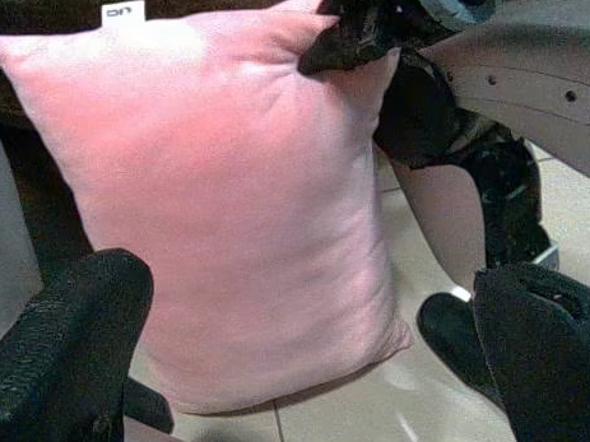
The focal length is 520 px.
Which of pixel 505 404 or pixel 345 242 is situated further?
pixel 345 242

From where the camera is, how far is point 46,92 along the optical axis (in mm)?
328

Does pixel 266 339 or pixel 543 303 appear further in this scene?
pixel 266 339

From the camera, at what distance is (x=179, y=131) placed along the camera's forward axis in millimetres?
321

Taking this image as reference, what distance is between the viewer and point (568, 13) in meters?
0.286

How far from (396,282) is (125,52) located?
433 mm

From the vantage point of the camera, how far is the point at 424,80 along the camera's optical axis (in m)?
0.365

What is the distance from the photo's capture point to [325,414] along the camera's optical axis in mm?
553

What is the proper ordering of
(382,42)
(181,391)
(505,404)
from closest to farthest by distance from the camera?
(505,404)
(382,42)
(181,391)

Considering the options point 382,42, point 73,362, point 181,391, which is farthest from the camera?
point 181,391

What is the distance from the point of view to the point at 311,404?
559mm

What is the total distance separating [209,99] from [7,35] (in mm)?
181

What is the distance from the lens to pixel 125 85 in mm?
316

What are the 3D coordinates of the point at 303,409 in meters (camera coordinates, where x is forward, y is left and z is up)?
(0.556, -0.010, -0.205)

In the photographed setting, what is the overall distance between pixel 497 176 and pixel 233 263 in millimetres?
208

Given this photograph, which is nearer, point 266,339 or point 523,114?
point 523,114

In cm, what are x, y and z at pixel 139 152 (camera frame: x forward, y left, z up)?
(32.9, 10.0, 4.4)

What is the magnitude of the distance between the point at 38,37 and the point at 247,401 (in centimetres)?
37.7

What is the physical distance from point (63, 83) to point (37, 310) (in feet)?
0.969

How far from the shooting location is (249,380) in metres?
0.485

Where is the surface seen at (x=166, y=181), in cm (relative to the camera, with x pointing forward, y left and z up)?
(33.9, 8.5, 2.6)

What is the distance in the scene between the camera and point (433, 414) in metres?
0.553

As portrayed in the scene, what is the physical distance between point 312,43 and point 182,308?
22.6 centimetres
